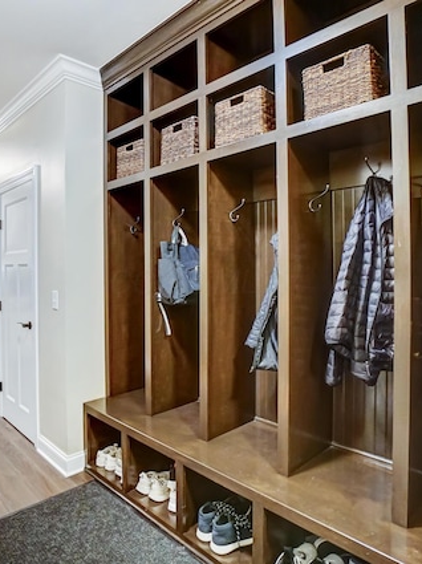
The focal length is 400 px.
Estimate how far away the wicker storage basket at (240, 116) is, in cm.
193.3
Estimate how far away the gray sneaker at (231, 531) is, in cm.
181.9
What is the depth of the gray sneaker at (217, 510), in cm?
189.8
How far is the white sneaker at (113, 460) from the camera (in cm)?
254.7
